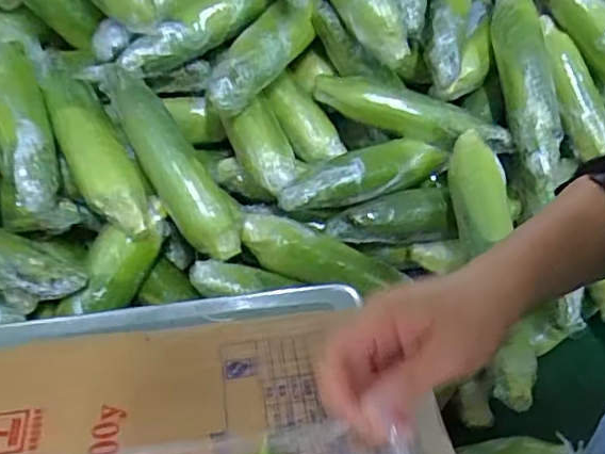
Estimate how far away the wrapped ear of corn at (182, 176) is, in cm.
60.4
